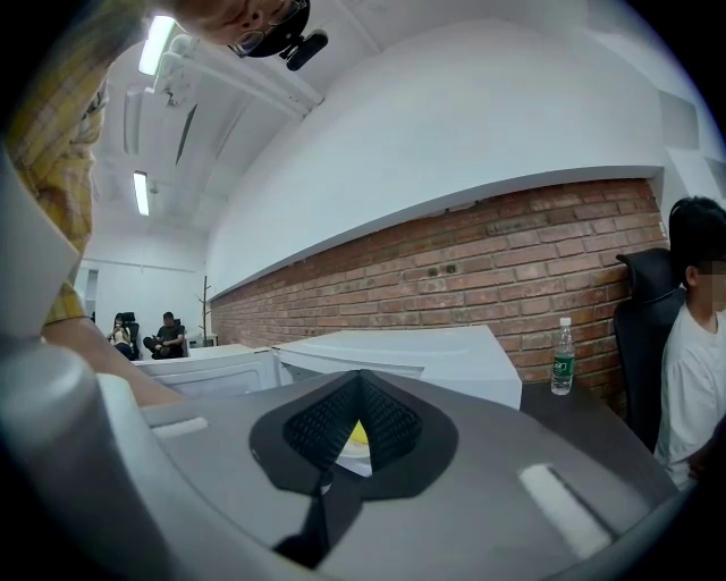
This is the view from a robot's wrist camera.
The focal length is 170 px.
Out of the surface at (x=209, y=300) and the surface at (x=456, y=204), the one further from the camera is the surface at (x=209, y=300).
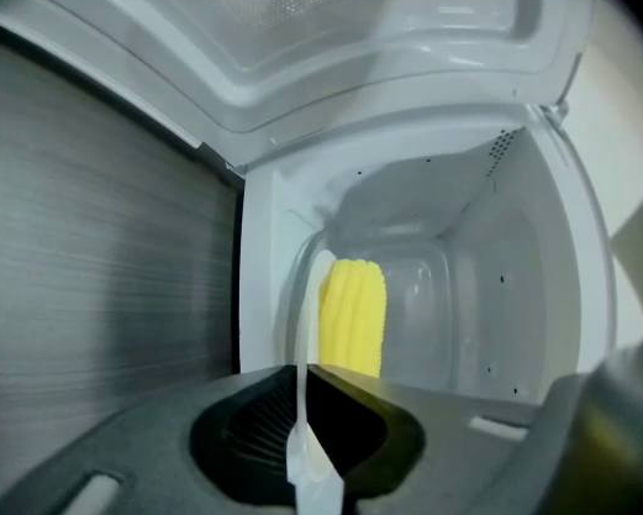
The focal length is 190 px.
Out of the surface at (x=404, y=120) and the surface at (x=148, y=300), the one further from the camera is the surface at (x=404, y=120).
